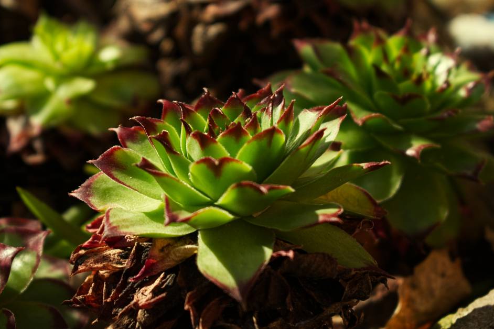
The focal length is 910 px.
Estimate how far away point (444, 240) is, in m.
0.298
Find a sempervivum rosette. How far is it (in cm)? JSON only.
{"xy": [401, 119], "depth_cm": 28.6}
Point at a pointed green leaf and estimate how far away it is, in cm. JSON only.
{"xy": [331, 180], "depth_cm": 24.0}
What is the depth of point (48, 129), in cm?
33.8
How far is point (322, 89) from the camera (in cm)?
29.2
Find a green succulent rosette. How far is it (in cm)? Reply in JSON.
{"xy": [233, 183], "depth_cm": 22.9}
